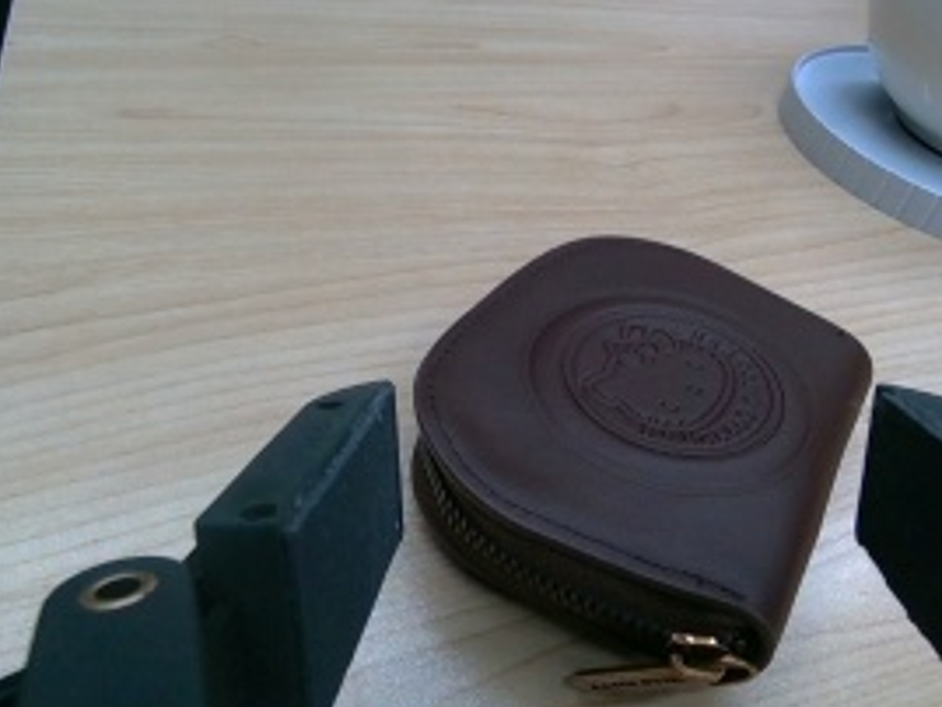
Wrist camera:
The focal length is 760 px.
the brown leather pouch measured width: 0.083 metres
